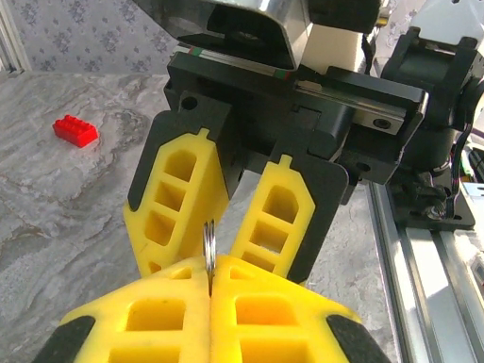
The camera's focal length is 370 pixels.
For my lab report, what is the width of the red block?
A: 0.034 m B: 0.052 m
Answer: A
Where along the depth axis is the red block, counting from the camera?
A: 0.517 m B: 1.076 m
Answer: A
